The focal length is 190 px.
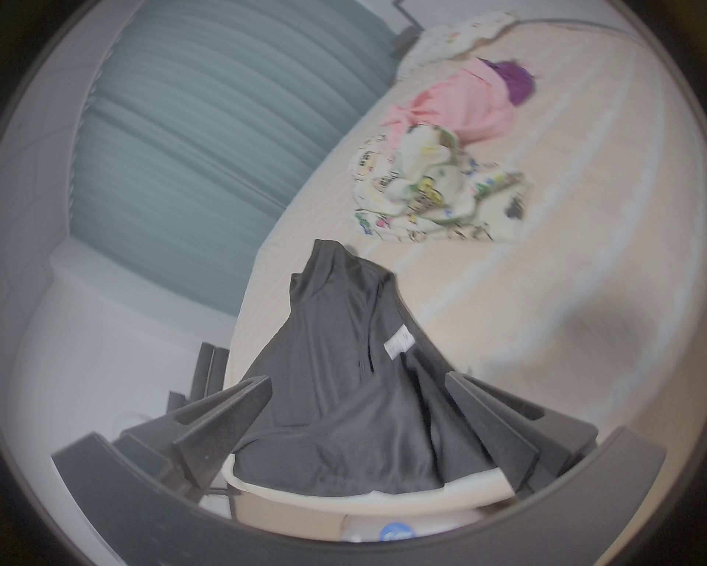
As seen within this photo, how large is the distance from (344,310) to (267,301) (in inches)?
17.54

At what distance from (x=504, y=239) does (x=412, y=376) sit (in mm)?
151

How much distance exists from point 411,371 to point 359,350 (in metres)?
0.08

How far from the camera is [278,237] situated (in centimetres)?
97.3

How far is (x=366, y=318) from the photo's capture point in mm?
232

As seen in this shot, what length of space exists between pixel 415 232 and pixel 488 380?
0.17 meters

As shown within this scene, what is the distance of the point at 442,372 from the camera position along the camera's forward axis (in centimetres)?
14.2

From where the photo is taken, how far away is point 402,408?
148 millimetres

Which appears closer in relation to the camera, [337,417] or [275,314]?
[337,417]

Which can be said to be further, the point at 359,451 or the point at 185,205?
the point at 185,205

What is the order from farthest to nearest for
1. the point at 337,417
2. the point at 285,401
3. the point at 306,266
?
1. the point at 306,266
2. the point at 285,401
3. the point at 337,417

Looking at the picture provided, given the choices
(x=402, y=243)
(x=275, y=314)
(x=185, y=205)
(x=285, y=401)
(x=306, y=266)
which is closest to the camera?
(x=402, y=243)

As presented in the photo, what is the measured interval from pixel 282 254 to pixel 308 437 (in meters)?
0.65

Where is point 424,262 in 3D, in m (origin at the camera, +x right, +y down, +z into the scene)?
(0.082, -0.024, 0.211)

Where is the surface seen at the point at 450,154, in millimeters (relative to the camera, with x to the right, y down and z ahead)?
(95, -125, 153)

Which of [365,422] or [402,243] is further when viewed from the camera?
[402,243]

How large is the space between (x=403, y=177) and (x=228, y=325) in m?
2.73

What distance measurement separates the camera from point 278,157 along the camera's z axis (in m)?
1.27

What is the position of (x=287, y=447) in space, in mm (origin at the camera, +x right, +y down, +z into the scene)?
(-103, 255, 231)

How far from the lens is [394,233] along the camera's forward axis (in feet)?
0.79

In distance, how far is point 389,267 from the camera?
0.824ft

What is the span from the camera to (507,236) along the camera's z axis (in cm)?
14.3

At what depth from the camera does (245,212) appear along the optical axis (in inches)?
59.24
